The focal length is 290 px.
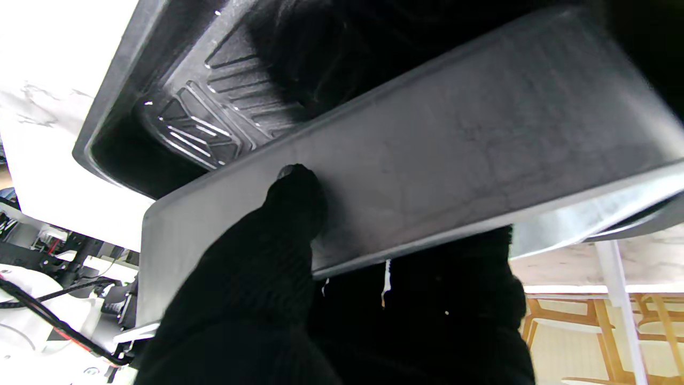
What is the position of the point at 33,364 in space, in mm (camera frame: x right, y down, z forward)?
(-271, 143, 254)

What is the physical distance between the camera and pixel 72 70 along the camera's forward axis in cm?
22.5

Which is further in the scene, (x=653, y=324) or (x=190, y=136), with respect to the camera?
(x=653, y=324)

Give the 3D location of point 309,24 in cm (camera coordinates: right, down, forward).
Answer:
(-1.4, -9.6, 15.5)

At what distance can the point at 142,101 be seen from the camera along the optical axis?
9.25 inches

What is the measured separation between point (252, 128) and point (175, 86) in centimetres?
6.1

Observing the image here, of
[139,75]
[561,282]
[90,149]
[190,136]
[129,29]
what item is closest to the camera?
[129,29]

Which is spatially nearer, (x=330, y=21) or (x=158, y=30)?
(x=158, y=30)

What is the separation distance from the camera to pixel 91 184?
1.428 feet

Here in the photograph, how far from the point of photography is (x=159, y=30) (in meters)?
0.118

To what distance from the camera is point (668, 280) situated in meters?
0.349

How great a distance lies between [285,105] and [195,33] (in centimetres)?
6.8

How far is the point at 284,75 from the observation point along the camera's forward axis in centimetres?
18.8

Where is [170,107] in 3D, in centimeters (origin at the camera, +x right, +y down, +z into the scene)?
(-13.5, -7.9, 23.7)

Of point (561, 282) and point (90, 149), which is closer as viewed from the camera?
point (90, 149)

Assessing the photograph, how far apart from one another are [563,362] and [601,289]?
32.2 cm

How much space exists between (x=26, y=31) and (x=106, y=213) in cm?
45.7

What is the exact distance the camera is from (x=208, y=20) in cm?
16.2

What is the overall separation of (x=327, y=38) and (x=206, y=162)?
0.200 metres

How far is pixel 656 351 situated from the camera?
54.4 centimetres

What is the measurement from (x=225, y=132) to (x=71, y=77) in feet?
0.415

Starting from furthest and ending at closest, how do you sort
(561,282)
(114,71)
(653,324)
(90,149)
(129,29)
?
(653,324) > (561,282) > (90,149) > (114,71) > (129,29)

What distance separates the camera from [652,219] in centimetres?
15.5
